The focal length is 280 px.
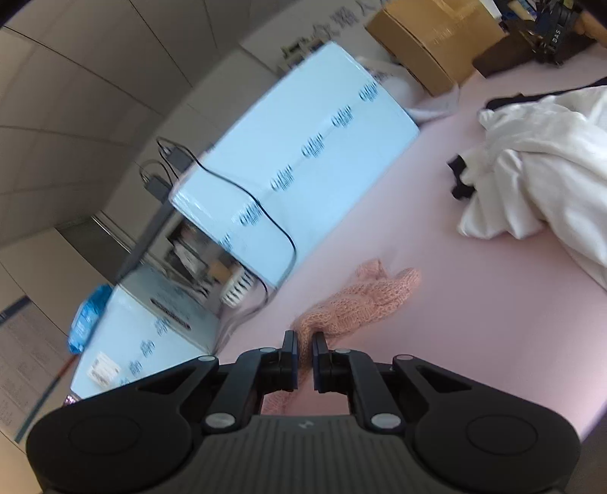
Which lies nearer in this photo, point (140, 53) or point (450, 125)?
point (450, 125)

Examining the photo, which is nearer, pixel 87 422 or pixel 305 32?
pixel 87 422

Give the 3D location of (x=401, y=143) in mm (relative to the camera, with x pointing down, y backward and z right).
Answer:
(-271, -540, 204)

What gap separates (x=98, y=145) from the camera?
2280 millimetres

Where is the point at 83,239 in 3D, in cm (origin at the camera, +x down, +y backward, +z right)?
(-37.3, -271.7, -277.5)

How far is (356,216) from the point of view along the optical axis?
513 millimetres

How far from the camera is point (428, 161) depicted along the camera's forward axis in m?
0.430

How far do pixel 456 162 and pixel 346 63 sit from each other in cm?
34.1

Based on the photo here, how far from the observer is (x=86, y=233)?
2843 mm

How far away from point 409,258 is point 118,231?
411.5cm

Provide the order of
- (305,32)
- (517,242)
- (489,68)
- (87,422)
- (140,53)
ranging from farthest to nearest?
(305,32) → (140,53) → (489,68) → (517,242) → (87,422)

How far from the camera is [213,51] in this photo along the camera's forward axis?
2.676 meters

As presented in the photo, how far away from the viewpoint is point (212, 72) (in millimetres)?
3129

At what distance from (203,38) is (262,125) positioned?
313.9 cm

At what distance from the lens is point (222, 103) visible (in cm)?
333.1

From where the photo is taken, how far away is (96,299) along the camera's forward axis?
0.536m

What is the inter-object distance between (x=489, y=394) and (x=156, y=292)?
698 mm

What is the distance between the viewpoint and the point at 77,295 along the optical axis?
209.1cm

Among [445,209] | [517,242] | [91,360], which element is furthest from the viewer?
[91,360]

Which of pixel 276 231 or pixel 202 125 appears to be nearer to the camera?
pixel 276 231

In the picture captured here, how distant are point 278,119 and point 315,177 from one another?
5.36 inches

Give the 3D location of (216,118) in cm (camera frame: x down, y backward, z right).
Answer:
(-210.0, -339.3, -124.0)

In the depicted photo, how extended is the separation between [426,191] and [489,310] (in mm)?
244
